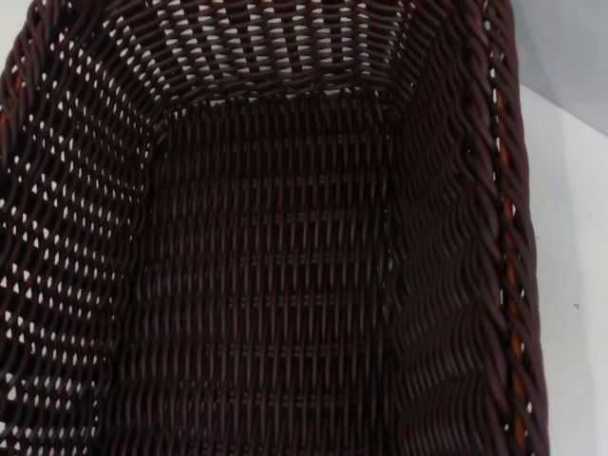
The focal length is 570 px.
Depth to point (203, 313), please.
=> About 31.4 cm from the camera.
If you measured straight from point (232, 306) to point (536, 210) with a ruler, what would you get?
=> 17.2 cm
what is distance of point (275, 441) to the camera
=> Roughly 28.5 cm.
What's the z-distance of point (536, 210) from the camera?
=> It's about 31.1 cm away.
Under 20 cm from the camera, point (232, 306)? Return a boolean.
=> false
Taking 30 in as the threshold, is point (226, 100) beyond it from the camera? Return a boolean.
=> false
